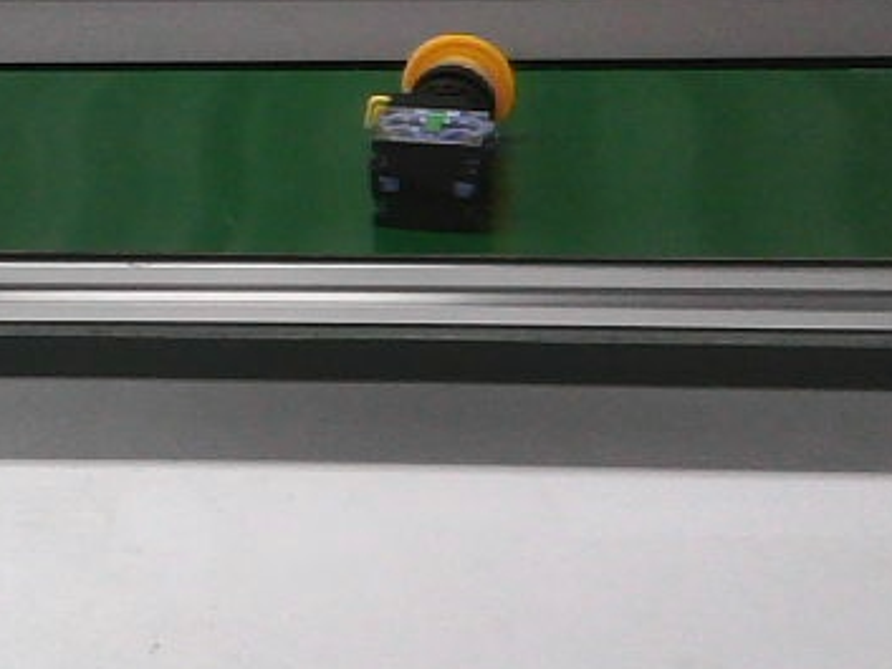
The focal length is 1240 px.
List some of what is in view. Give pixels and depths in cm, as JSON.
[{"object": "green belt conveyor", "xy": [228, 198], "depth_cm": 39.1}]
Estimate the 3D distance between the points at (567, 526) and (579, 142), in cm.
13.5
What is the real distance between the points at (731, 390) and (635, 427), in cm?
4.1
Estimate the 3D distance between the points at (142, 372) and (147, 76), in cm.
12.3
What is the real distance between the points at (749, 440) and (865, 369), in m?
0.063
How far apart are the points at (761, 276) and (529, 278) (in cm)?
6.6
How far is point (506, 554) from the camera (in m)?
0.341
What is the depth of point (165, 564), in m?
0.339
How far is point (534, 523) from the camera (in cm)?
35.2
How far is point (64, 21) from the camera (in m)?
0.693
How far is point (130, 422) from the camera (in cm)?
39.9
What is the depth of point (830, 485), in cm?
36.3
